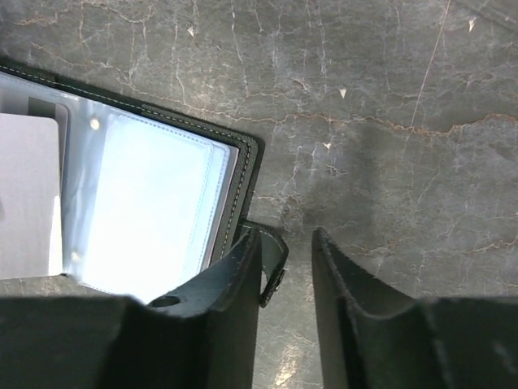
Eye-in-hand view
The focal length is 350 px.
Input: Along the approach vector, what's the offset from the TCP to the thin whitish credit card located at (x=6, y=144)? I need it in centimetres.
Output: About 3.2 centimetres.
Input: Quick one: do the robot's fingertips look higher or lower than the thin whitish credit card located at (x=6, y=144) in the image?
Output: In the image, the robot's fingertips appear lower than the thin whitish credit card located at (x=6, y=144).
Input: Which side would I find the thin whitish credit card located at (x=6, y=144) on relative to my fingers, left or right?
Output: Left for the thin whitish credit card located at (x=6, y=144).
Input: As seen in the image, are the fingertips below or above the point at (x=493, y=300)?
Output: In the image, the fingertips are above the point at (x=493, y=300).
